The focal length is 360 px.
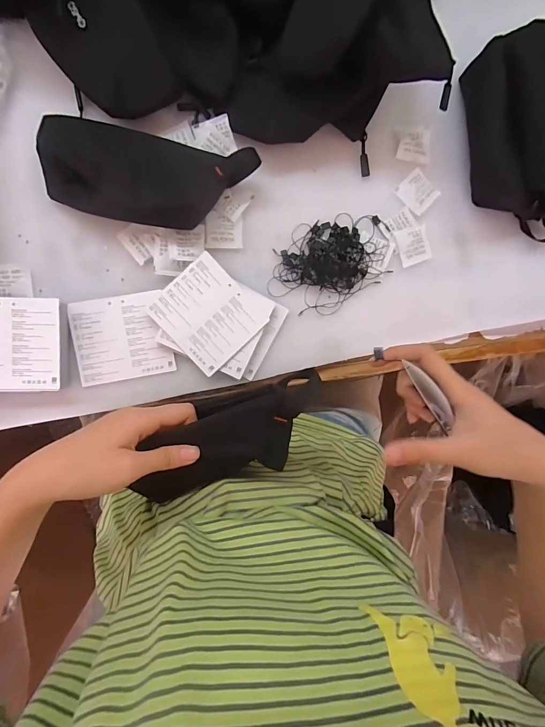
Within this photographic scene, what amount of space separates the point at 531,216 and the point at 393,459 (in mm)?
342

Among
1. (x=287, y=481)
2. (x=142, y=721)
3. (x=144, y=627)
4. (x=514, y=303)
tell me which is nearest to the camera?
(x=142, y=721)

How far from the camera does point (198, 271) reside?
382 mm

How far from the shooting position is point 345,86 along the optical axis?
355 millimetres

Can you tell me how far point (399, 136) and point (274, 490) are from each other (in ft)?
1.343

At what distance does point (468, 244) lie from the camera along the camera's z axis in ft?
1.399

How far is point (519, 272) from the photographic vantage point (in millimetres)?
428

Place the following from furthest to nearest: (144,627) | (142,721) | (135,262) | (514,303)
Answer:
(514,303) → (135,262) → (144,627) → (142,721)

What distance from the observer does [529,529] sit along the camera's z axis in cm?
29.9

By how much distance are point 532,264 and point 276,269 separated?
0.304m

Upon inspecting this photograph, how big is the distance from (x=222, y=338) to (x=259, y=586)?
0.754ft

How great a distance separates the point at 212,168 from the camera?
14.20 inches

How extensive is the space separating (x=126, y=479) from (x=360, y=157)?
1.337 feet

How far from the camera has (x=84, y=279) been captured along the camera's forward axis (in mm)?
386

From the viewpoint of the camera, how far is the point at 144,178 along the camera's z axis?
0.343m

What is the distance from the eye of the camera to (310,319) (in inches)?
16.03

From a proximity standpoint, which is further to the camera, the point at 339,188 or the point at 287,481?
the point at 339,188

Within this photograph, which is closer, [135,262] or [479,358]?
[135,262]

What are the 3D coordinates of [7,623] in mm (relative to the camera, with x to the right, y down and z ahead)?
(-424, 416, 579)

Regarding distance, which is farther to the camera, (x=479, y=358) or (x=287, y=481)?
(x=479, y=358)

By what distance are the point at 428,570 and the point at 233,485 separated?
482mm

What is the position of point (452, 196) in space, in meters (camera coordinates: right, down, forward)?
(0.208, -0.193, 0.419)

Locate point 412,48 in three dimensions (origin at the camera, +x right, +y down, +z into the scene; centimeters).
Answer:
(12.5, -28.2, 32.4)
